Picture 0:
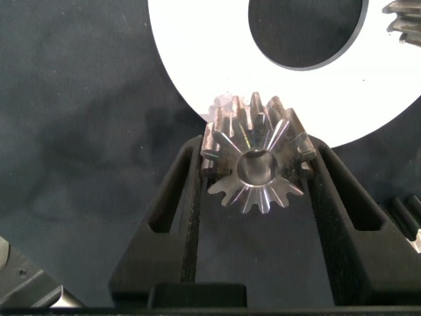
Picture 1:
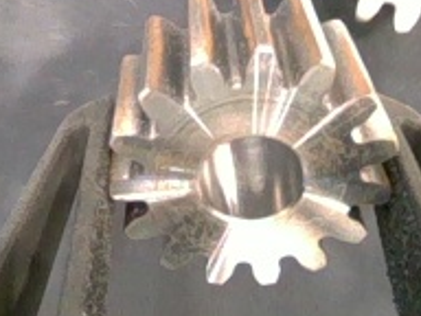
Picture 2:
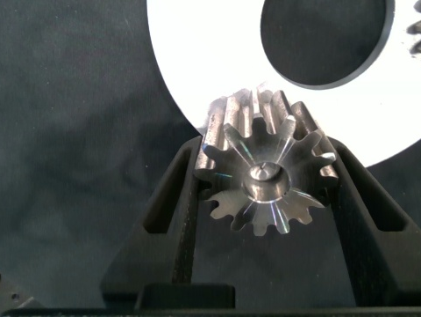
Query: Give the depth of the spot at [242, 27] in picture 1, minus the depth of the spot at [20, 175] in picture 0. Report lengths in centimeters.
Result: -8.5 cm
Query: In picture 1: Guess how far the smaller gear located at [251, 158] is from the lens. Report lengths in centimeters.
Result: 10.3 cm
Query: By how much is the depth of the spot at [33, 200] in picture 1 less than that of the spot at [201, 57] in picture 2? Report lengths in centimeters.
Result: 2.2 cm
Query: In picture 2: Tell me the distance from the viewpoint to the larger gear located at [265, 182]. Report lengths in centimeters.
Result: 10.7 cm
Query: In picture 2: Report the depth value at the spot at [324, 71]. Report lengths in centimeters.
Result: 11.9 cm
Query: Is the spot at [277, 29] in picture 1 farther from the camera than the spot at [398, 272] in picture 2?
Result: yep
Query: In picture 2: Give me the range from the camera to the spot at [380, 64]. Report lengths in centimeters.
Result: 11.0 cm
